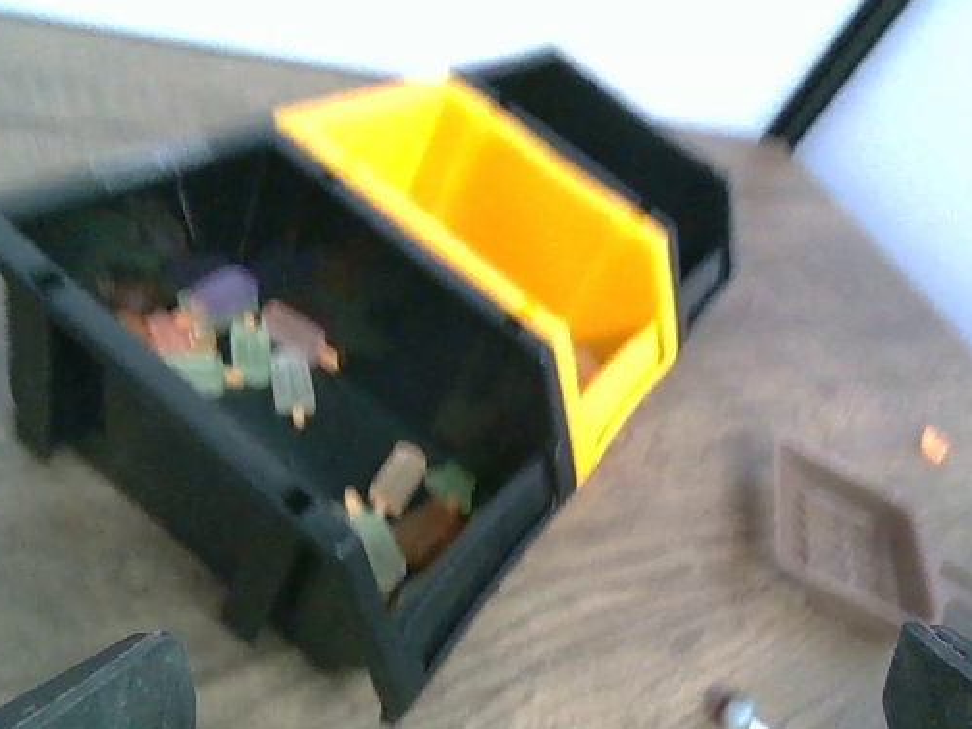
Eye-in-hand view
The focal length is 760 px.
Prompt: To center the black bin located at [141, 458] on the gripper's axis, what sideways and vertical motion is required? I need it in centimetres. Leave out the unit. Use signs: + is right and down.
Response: [-12.0, 4.0]

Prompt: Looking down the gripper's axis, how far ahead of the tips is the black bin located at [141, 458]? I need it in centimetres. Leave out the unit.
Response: 12.7

